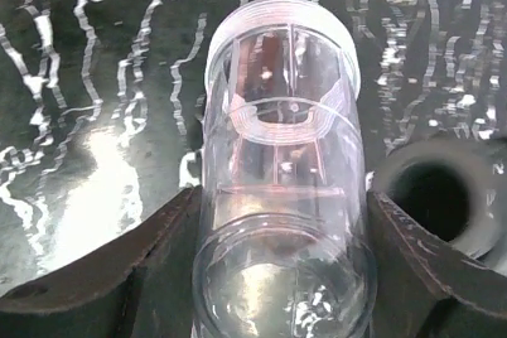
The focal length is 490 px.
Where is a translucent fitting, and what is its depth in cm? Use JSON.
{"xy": [283, 273], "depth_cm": 10.8}
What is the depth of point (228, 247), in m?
0.11
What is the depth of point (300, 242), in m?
0.11
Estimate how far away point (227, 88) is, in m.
0.15
